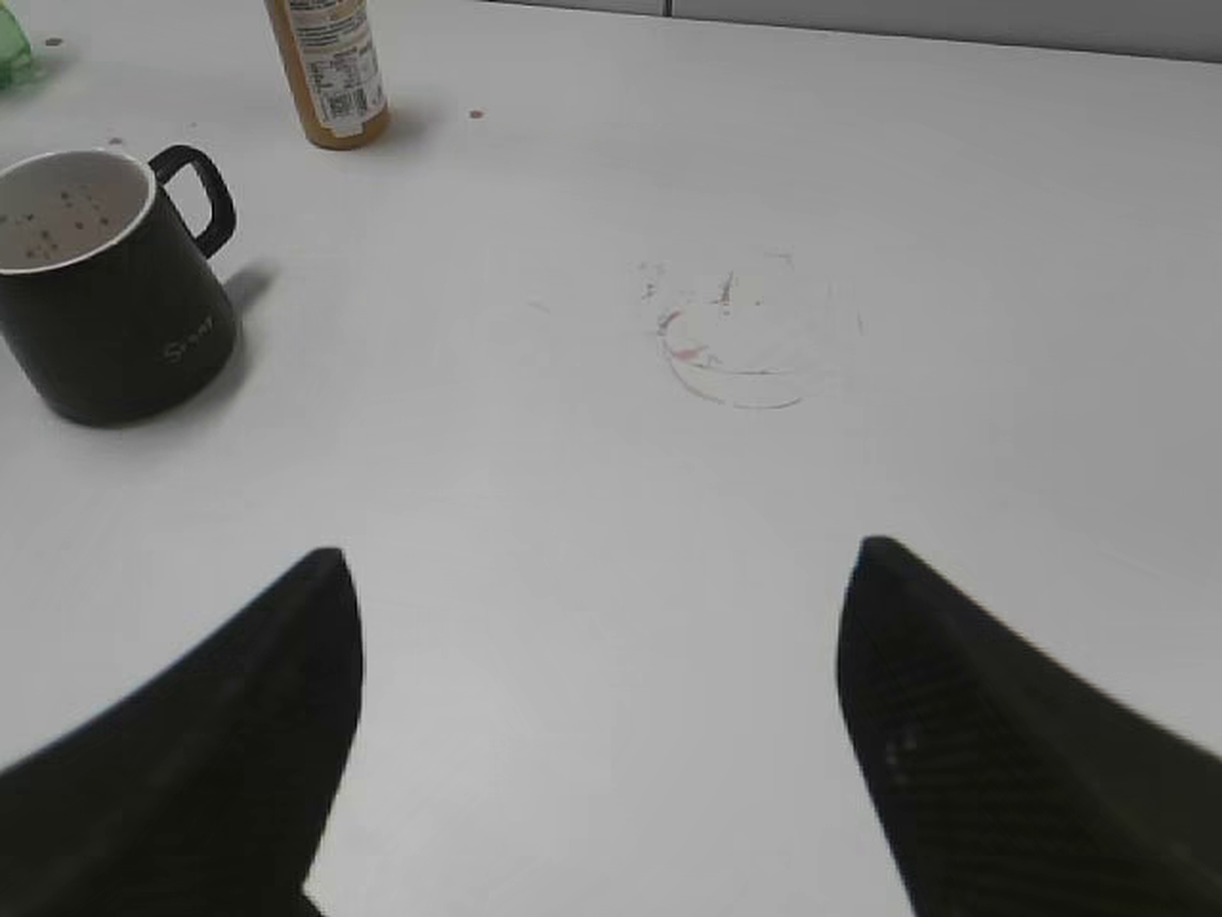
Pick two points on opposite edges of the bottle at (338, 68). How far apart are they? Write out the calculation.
Actual size ≈ 4.8 cm
Edge pixels: (290, 78), (377, 60)
Size in pixels = √((377 - 290)² + (78 - 60)²) = 89 px
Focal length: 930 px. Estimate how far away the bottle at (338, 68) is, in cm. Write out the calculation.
Distance = focal length × actual size / size in pixels = 930 × 4.8 / 89 = 50.2 cm
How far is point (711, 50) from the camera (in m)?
0.606
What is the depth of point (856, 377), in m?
0.425
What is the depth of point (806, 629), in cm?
34.7
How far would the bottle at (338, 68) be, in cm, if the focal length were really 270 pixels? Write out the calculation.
Distance = focal length × actual size / size in pixels = 270 × 4.8 / 89 = 14.6 cm
